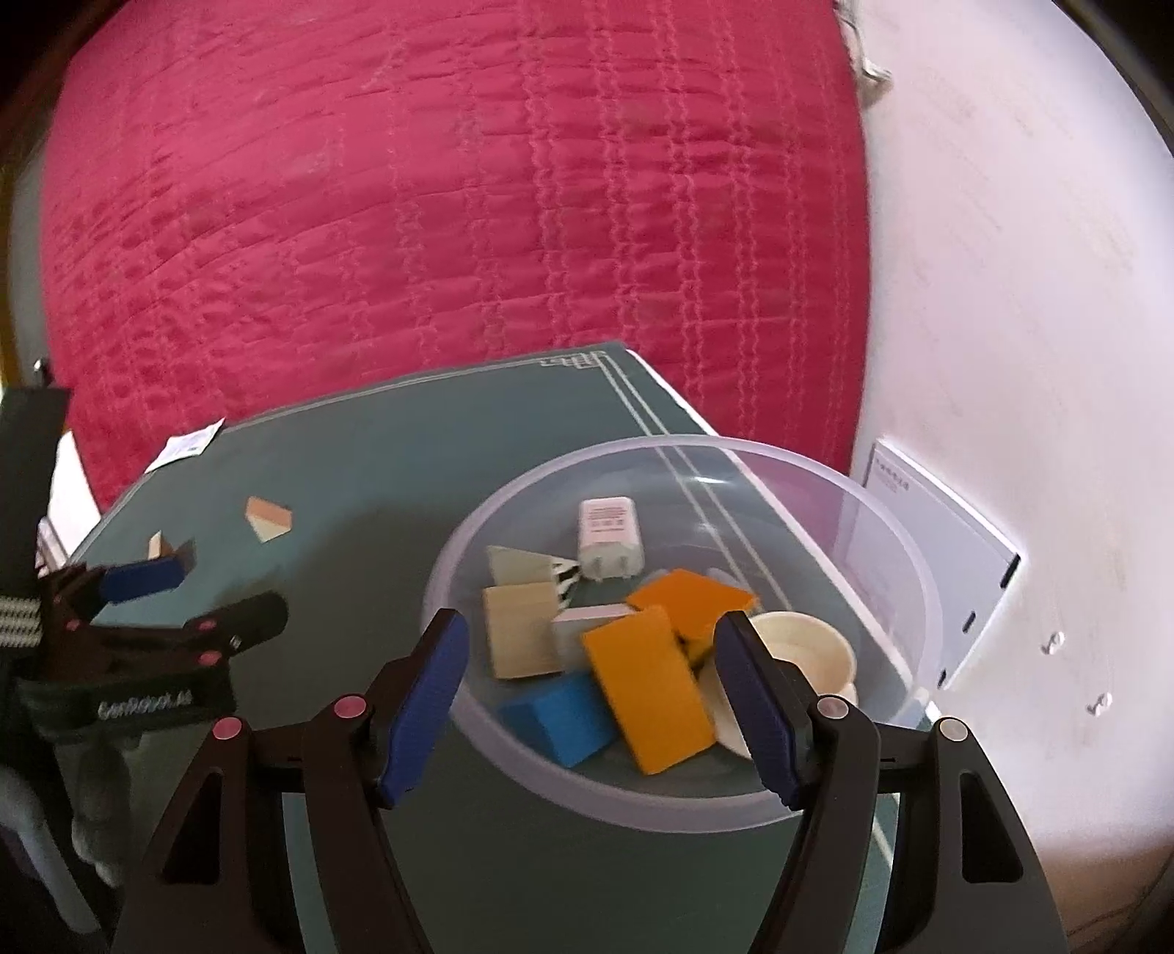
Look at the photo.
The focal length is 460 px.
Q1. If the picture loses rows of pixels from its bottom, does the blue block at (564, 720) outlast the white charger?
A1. no

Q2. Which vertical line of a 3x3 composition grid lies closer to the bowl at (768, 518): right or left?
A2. right

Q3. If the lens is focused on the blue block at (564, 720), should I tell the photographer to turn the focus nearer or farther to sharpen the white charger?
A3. farther

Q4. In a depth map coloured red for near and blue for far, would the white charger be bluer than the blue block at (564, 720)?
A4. yes

